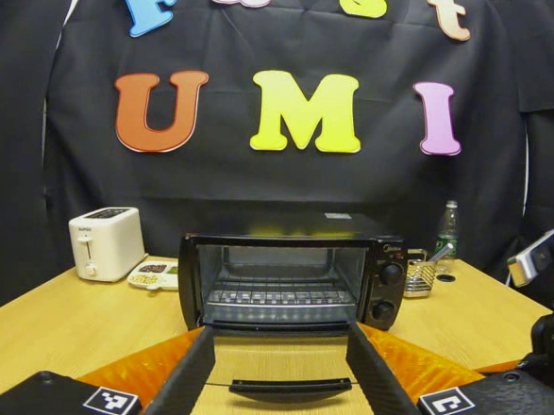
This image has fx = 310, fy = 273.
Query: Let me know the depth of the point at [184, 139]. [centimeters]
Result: Roughly 83.8 cm.
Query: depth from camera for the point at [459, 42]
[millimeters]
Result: Roughly 837 mm.
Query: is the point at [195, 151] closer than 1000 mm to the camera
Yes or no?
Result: Yes.
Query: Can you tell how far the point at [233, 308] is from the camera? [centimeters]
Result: Roughly 43.0 cm.
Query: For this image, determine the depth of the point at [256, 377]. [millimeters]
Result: Roughly 326 mm.
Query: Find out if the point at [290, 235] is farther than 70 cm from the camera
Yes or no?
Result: No.
